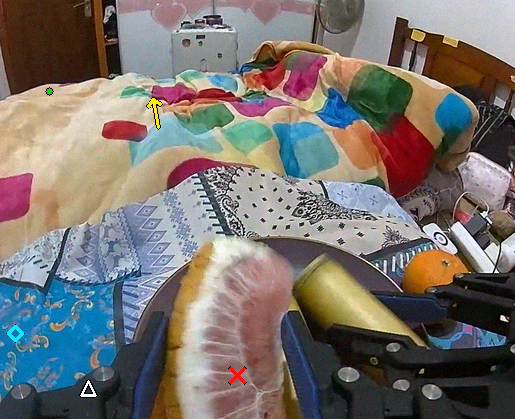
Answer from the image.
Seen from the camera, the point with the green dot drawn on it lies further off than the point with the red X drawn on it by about 52.0cm.
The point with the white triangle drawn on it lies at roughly 5.7cm from the camera.
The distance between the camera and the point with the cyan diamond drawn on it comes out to 15.0cm.
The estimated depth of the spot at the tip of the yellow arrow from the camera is 66.1cm.
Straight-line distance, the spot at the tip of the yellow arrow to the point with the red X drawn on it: 70.8cm.
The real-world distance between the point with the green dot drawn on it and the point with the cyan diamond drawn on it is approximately 74.2cm.
